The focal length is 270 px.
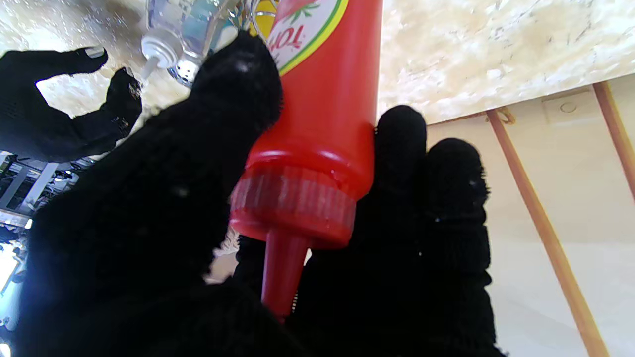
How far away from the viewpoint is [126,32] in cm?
31.1

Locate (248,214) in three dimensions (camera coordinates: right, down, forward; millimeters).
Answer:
(-21, 10, 88)

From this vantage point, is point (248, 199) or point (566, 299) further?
point (566, 299)

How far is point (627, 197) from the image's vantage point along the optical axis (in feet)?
0.767

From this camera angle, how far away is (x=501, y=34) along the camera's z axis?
245 mm

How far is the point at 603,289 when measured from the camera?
0.705 ft

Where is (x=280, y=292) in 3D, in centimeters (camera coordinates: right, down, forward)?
(-1.1, 3.6, 8.9)

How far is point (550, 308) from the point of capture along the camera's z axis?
0.229 meters

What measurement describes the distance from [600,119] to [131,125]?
475 mm

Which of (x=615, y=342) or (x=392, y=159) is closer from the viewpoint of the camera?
(x=392, y=159)

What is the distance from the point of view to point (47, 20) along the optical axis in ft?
1.023

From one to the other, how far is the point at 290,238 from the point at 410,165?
0.052m

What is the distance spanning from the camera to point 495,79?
28.8cm

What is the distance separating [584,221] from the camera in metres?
0.243

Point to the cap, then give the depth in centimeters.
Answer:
[292, 208], 8.6 centimeters

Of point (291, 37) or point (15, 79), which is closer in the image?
point (291, 37)

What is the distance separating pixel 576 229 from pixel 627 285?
0.174 feet

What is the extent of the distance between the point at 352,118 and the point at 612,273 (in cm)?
27.5
